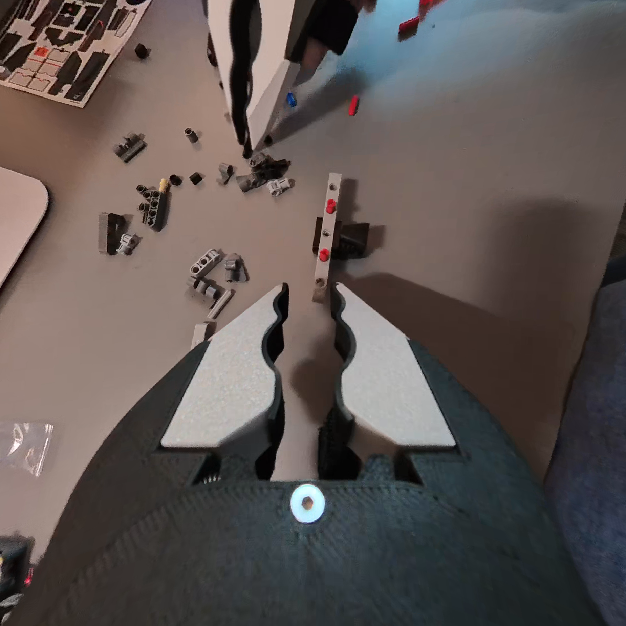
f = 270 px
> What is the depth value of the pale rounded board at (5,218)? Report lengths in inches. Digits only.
9.0
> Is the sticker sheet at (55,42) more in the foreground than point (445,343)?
No
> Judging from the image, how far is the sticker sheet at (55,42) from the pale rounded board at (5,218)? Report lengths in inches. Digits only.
7.8
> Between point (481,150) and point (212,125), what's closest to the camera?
point (481,150)
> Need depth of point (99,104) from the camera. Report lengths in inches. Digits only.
9.8
